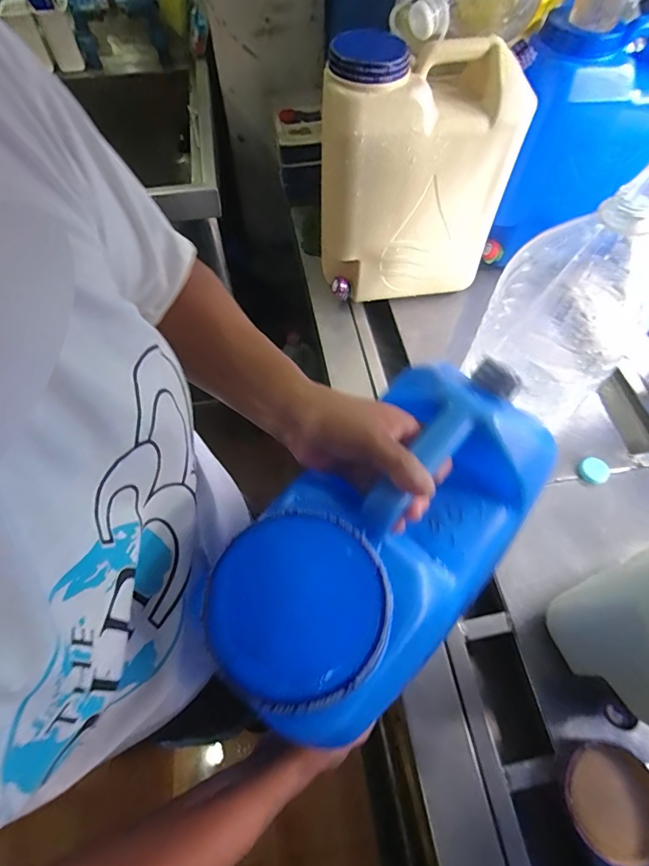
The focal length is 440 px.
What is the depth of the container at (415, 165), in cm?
78.8
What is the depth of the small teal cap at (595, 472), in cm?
75.0
